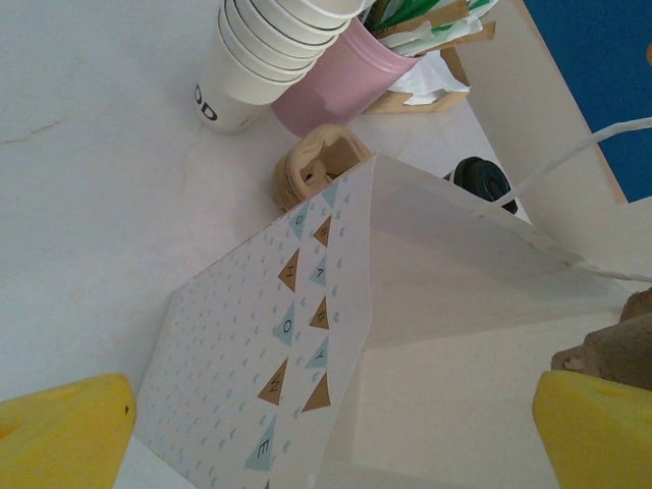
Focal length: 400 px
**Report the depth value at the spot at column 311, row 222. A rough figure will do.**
0.16 m

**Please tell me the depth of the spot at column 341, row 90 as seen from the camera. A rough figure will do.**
0.40 m

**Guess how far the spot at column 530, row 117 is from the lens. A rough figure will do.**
0.72 m

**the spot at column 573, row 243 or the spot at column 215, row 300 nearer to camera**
the spot at column 215, row 300

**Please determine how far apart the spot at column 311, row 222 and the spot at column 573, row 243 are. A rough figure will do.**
0.76 m

